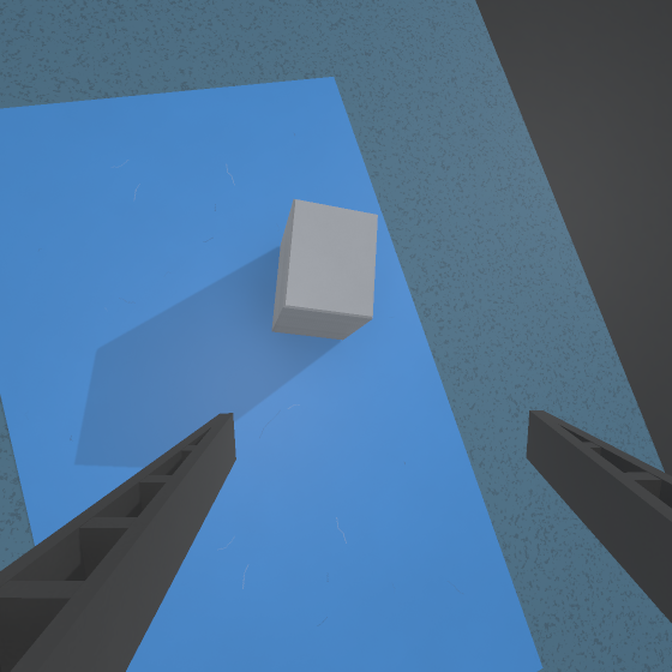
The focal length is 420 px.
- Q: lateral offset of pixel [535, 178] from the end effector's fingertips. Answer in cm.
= right by 14.1
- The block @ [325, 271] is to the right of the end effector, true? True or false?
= false
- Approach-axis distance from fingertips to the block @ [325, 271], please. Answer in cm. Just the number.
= 7.6
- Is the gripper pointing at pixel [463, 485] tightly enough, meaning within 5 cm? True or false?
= false
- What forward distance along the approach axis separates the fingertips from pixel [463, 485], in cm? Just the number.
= 11.3
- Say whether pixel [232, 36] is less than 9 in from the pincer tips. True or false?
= false
